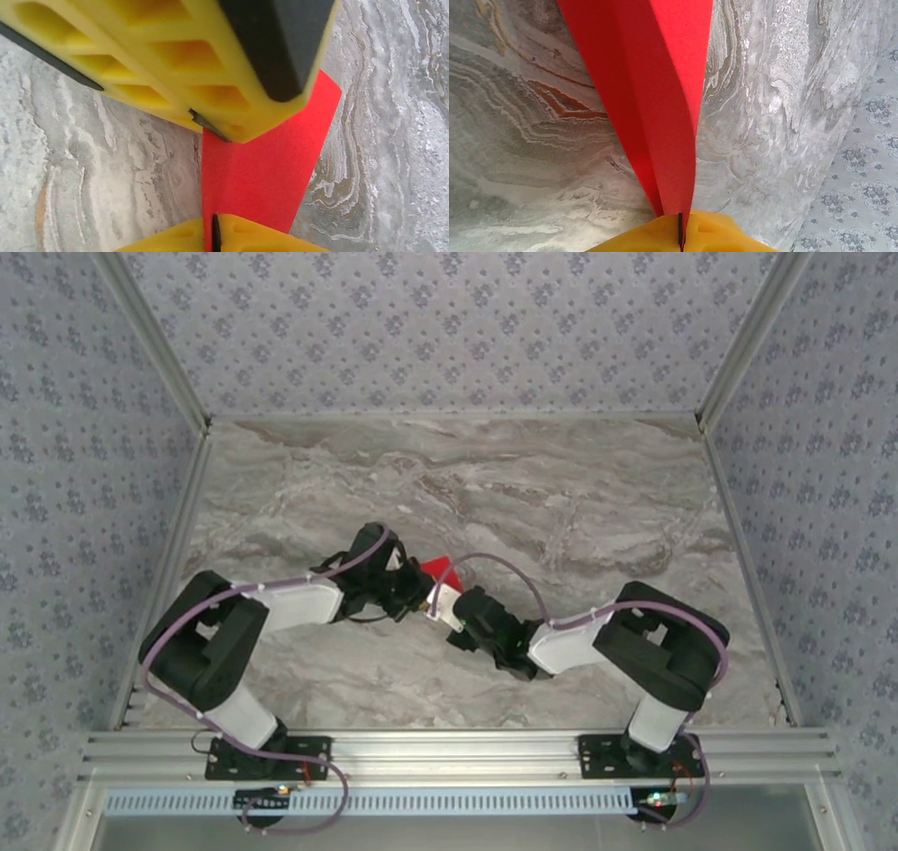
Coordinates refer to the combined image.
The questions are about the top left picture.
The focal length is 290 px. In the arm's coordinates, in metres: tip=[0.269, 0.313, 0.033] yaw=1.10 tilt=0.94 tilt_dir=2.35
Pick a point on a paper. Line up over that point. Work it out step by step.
Paper: at (269, 163)
Where the gripper would land: (194, 233)
Offset right in the image ≈ 0.030 m
Offset up in the image ≈ 0.027 m
Image right, in the arm's axes = (cos(yaw), sin(yaw)) = (cos(1.10), sin(1.10)) = (0.454, 0.891)
Image up, in the arm's axes = (-sin(yaw), cos(yaw)) = (-0.891, 0.454)
Move = offset right × image right + offset up × image up = 0.030 × (0.454, 0.891) + 0.027 × (-0.891, 0.454) = (-0.010, 0.039) m
Target = tip + move = (0.269, 0.313) + (-0.010, 0.039) = (0.259, 0.352) m
Distance to move = √((-0.010)² + 0.039²) = 0.040 m
Already lined up (within 0.02 m)? 0.040 ≥ 0.02, so no
